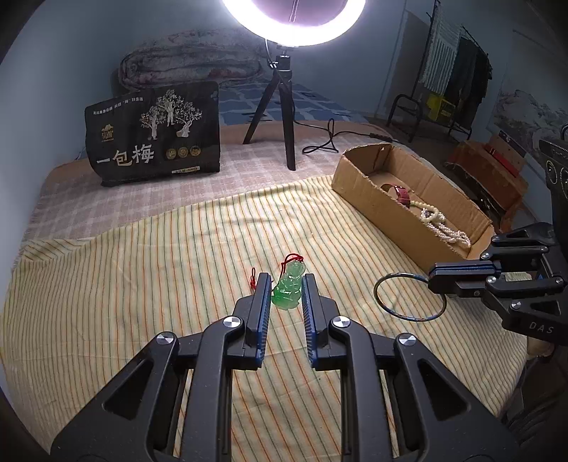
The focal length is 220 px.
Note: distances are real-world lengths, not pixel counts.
Calculate the distance from pixel (x=196, y=146) to pixel (x=143, y=111). 108 millimeters
How far from the camera would you say pixel (x=307, y=205) is? 306 millimeters
Give me the depth of pixel (x=197, y=270). 216 millimeters
